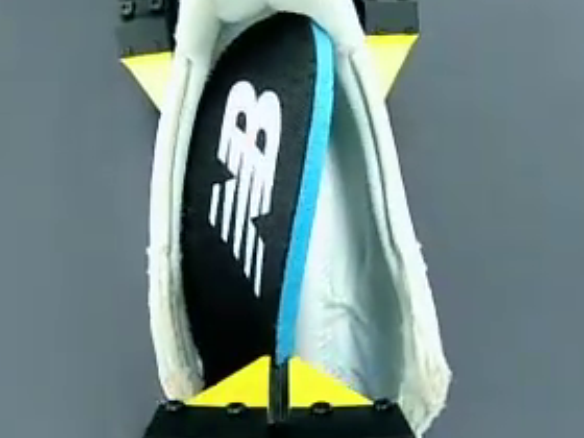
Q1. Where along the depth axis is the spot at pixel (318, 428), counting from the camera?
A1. 7.9 cm

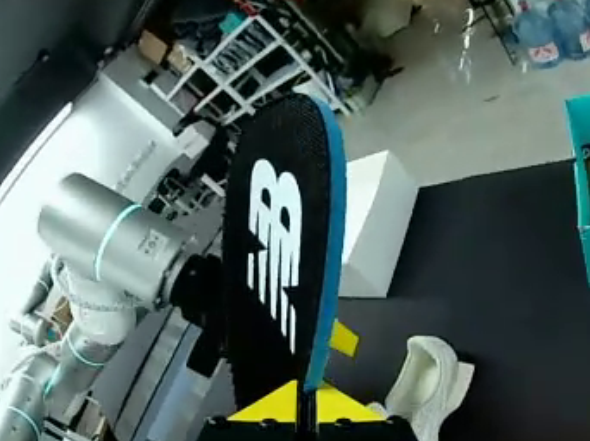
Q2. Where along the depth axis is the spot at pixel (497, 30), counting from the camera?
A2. 211.0 cm

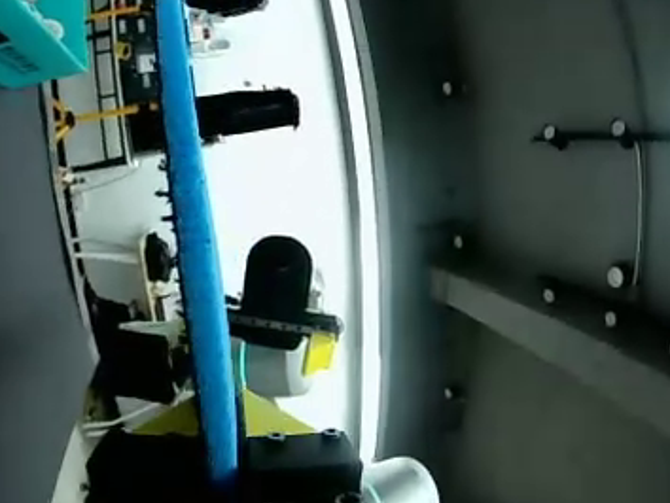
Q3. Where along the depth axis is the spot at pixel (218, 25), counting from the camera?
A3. 284.3 cm

